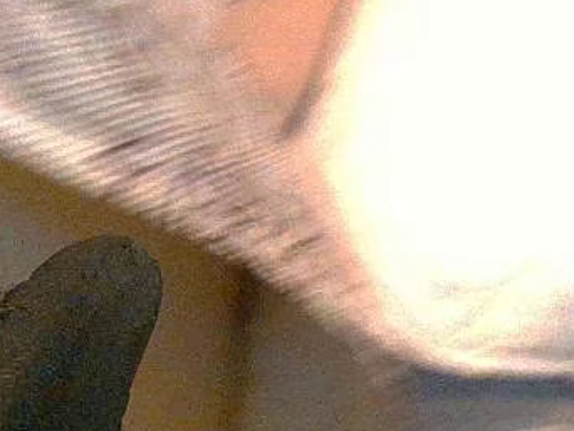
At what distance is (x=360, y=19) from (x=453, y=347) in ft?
0.928

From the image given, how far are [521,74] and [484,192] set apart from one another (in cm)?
10.4

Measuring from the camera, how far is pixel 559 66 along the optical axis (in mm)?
434

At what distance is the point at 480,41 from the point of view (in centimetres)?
47.2

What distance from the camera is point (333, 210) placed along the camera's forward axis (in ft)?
1.302

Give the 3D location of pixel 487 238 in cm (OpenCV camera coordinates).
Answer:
(10.8, 1.3, 36.5)

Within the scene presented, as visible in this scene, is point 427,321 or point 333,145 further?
point 333,145

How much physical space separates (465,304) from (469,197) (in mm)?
62

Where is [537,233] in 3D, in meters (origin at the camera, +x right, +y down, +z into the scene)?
(0.134, 0.010, 0.359)

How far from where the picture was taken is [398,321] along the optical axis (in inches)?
14.21

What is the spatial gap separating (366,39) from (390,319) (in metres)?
0.235

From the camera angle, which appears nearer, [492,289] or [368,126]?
[492,289]

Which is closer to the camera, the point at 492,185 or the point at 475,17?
the point at 492,185

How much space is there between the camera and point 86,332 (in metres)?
0.076

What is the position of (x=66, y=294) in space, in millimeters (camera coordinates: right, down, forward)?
(-26, 9, 81)

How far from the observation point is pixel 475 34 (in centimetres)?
47.9

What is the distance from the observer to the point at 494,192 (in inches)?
14.88

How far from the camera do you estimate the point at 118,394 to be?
8.6cm

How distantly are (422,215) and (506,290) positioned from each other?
6.2cm

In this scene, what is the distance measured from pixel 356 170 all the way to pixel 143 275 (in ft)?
1.054

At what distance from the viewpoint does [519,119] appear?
408 mm
